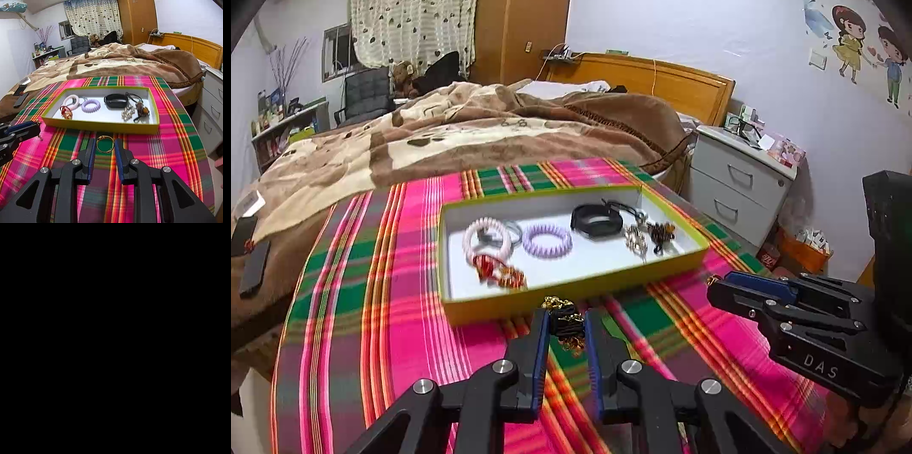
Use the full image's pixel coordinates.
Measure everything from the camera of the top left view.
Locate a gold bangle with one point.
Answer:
(105,144)

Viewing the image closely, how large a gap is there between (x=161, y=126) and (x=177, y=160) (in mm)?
91

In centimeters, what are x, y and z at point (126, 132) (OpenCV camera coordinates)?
(3.2, 4.3, 21.4)

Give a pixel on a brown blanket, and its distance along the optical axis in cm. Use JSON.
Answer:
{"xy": [113, 60], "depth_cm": 94.7}

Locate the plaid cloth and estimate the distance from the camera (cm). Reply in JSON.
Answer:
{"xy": [165, 146], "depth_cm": 18.5}

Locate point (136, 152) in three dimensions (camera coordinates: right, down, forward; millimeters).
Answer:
(47, 75, 183)

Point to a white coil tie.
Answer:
(71, 101)

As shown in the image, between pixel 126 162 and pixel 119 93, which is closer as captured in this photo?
pixel 126 162

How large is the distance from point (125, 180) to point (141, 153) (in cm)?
12.7

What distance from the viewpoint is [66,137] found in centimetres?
21.8

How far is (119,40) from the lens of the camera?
2.219 m

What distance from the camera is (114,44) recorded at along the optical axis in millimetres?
1310

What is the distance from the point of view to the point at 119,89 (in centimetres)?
32.1

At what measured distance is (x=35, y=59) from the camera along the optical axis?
71.60 inches

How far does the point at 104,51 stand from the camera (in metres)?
1.232

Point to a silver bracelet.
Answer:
(127, 113)

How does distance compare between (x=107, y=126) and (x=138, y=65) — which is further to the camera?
(x=138, y=65)

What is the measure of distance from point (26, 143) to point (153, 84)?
47.0 centimetres

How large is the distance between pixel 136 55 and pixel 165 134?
1.109m

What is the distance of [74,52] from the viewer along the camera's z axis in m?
2.153

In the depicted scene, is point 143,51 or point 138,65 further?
point 143,51

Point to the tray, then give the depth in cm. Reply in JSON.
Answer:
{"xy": [98, 126], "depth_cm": 21.4}

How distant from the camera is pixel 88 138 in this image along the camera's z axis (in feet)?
0.708
